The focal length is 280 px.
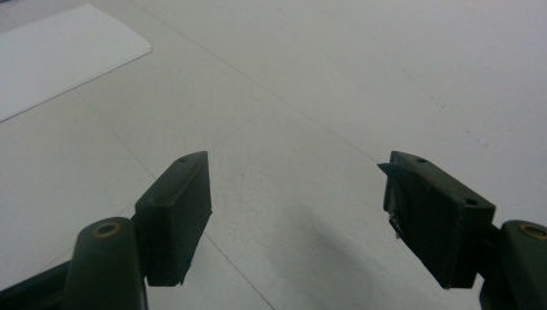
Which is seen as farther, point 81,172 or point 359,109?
point 359,109

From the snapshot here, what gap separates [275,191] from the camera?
145mm

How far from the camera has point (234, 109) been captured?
0.179 m

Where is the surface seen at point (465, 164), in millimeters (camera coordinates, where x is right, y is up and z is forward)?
(111, -5, 160)

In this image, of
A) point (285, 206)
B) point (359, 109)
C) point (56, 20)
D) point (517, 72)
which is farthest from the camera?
point (56, 20)

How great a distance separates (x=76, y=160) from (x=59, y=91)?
6.7cm

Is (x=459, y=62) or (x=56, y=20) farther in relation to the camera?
(x=56, y=20)

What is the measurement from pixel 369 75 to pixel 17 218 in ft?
0.733

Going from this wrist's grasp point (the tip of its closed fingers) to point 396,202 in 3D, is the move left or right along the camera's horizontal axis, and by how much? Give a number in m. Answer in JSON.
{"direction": "right", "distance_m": 0.032}

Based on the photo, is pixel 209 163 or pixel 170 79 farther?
pixel 170 79

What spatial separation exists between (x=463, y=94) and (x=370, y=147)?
9.1cm

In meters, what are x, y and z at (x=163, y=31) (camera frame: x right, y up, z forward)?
(-0.090, 0.103, 0.231)

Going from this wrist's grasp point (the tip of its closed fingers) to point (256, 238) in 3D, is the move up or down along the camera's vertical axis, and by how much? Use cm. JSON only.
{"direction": "down", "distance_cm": 3.0}

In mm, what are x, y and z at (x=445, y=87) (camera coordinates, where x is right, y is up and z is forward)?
(125, 49, 200)

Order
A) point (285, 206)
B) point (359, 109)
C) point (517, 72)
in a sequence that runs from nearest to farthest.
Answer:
point (285, 206) < point (359, 109) < point (517, 72)

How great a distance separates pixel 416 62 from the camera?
21.5 cm

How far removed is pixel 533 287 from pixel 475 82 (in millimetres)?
200

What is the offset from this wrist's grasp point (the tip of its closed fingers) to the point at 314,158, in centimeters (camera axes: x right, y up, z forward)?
(1.5, 0.7, 4.6)

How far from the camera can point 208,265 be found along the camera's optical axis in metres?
0.122

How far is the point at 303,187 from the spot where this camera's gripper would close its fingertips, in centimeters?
3.6

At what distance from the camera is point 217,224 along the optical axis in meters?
0.134

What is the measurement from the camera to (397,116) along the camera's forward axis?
0.591 ft

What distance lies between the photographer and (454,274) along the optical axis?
0.233ft

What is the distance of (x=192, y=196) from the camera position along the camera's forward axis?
0.272 ft

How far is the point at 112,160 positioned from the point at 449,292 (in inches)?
6.92

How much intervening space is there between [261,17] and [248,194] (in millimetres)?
176

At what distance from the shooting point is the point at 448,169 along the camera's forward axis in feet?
0.516
